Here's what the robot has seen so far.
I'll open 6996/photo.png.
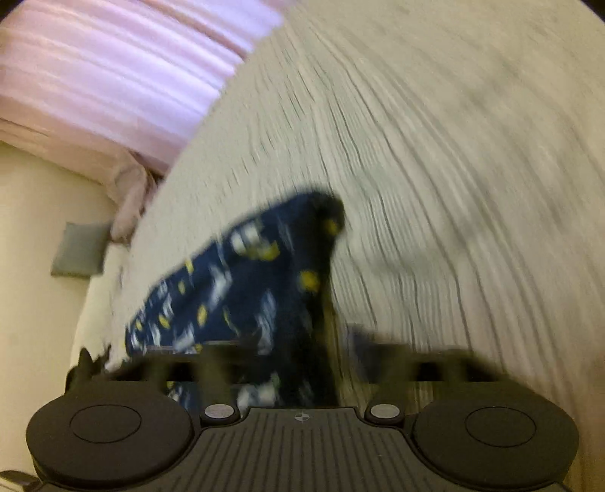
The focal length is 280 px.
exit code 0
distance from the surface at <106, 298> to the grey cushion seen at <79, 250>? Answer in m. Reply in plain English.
Straight line: 0.42 metres.
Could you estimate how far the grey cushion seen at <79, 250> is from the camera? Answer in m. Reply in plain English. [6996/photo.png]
Depth: 1.33 metres.
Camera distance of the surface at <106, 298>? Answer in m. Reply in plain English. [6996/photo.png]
1.24 metres or so.
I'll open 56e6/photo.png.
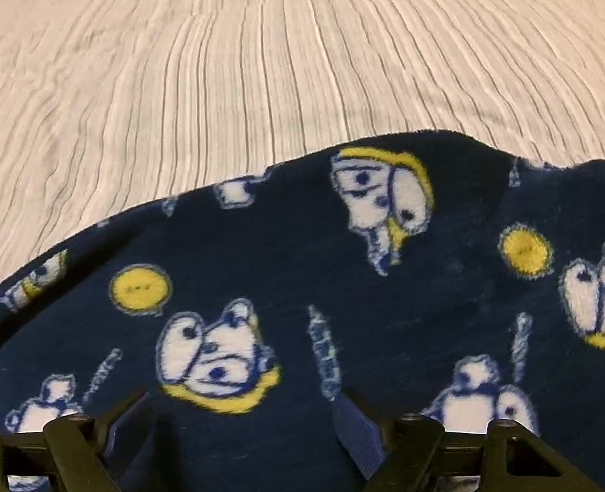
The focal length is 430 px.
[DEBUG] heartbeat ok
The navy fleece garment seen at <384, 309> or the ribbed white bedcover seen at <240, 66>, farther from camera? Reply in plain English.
The ribbed white bedcover is more distant.
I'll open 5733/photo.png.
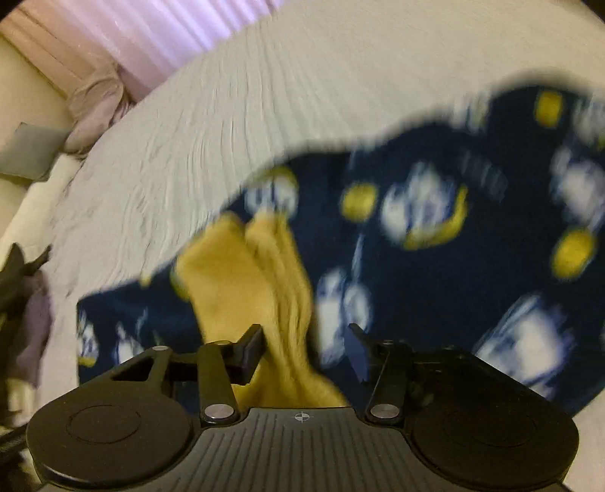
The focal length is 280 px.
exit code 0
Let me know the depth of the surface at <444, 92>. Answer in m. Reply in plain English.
0.26 metres or so.
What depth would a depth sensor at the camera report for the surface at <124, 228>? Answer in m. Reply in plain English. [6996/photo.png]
1.41 metres from the camera.
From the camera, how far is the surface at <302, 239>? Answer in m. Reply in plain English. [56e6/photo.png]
The depth is 0.20 metres.
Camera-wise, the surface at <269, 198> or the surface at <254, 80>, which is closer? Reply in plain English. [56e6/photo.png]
The surface at <269, 198> is closer.
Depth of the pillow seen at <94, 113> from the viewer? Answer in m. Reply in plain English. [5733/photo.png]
I'd say 1.02 metres.
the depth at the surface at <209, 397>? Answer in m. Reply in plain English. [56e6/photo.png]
That's 0.16 metres.
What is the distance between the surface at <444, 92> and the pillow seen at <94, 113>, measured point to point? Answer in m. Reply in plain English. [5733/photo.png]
About 1.58 metres apart.
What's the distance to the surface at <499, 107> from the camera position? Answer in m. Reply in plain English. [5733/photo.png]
0.16 metres, roughly.
